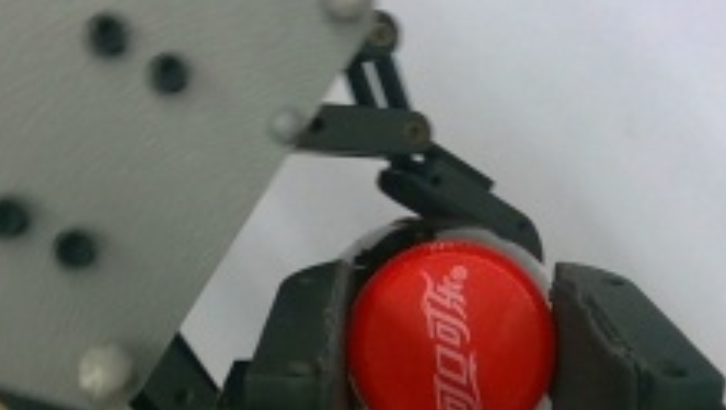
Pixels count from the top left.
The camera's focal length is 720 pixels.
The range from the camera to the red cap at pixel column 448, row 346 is 0.099 m.
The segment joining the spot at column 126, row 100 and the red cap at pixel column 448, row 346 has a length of 0.057 m.
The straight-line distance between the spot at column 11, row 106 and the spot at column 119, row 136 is 0.014 m.
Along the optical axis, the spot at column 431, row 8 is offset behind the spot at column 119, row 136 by 0.238 m.
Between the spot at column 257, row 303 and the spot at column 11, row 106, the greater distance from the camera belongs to the spot at column 257, row 303.
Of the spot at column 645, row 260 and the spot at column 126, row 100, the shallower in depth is the spot at column 126, row 100.
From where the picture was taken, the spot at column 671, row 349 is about 0.078 m away.
